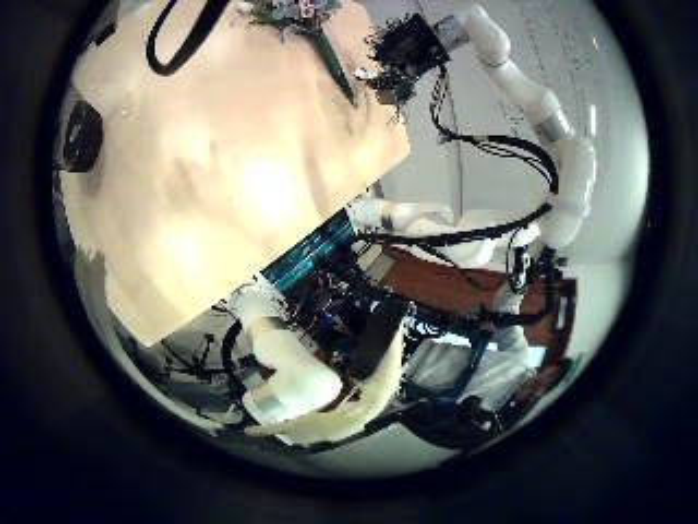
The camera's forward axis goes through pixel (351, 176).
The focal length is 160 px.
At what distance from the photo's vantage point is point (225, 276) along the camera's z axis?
0.849 feet

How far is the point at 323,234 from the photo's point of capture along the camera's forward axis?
0.497m

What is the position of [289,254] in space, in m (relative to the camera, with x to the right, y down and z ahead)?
(-0.173, 0.213, 0.415)

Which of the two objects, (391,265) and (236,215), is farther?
(391,265)

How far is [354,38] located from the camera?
50.2 centimetres

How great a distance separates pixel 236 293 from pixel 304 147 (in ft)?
1.323

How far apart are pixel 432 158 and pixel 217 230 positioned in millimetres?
1286

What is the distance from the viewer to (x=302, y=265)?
0.444 m

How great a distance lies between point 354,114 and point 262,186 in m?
0.350

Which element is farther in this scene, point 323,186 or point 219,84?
point 323,186

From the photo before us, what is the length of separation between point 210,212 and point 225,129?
0.537 ft

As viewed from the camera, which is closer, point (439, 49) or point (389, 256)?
point (439, 49)

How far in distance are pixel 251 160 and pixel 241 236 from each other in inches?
6.34

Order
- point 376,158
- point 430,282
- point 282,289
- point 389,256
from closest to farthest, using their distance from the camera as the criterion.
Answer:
point 282,289
point 376,158
point 430,282
point 389,256

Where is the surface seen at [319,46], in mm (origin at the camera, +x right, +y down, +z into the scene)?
(-94, -385, 402)

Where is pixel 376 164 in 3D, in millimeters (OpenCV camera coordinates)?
(90, -46, 593)

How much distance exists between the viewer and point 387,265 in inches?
69.11

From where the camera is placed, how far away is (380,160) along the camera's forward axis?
61.0 centimetres

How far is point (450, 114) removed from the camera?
937 mm

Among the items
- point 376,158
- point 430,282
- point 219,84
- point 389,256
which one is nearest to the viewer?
point 219,84

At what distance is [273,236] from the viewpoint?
0.341 metres

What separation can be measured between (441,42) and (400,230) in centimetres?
48.0

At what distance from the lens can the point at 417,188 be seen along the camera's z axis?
1380 mm
